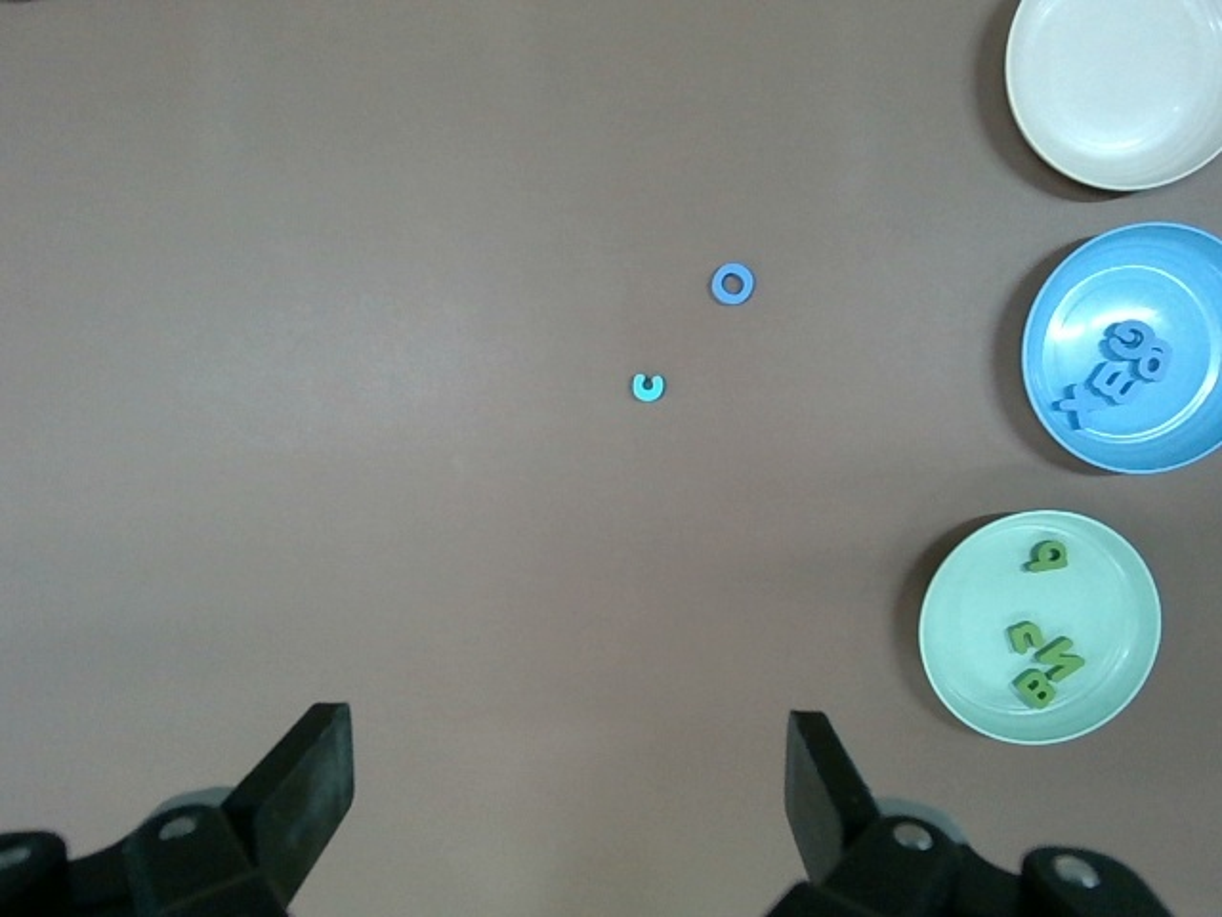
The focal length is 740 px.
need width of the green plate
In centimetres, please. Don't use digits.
nineteen centimetres

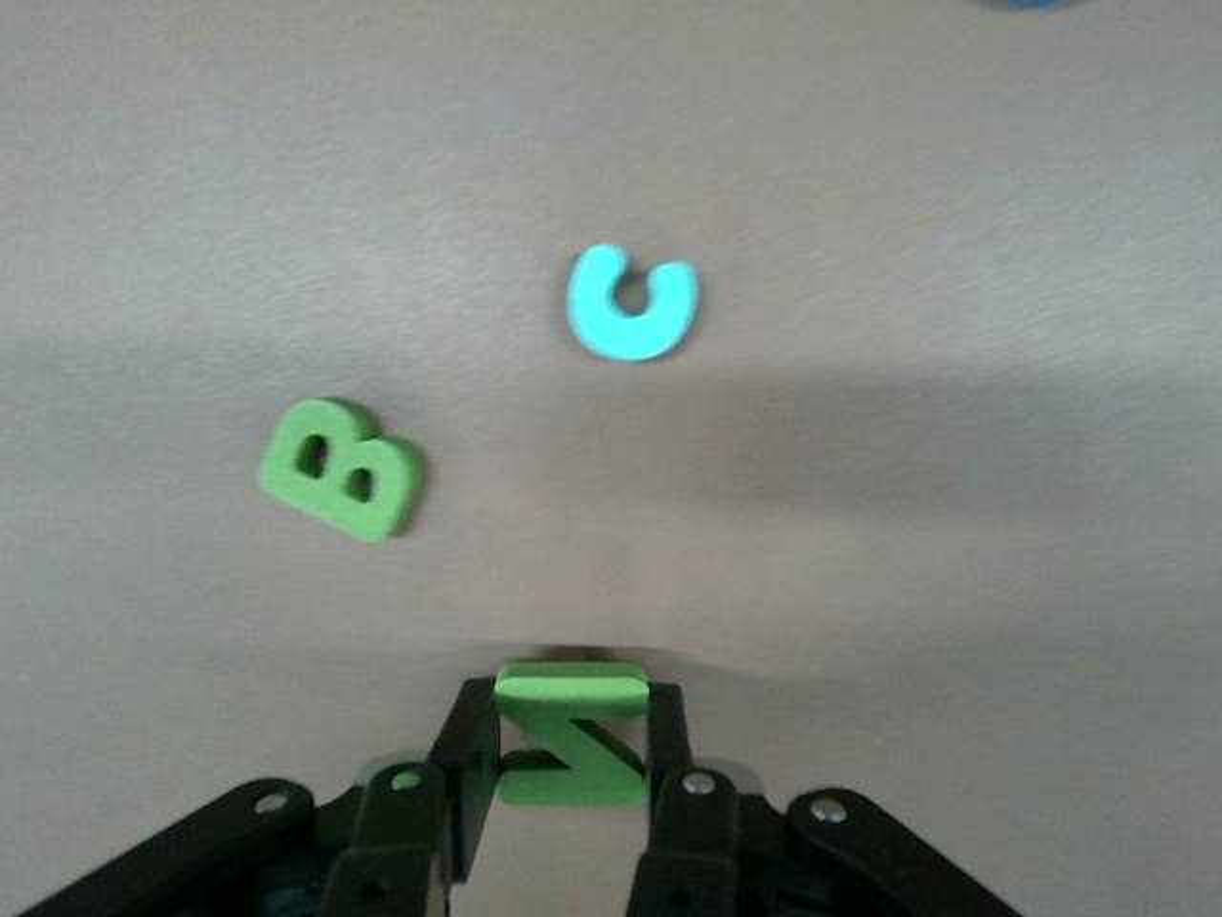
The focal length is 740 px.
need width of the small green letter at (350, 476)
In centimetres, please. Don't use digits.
three centimetres

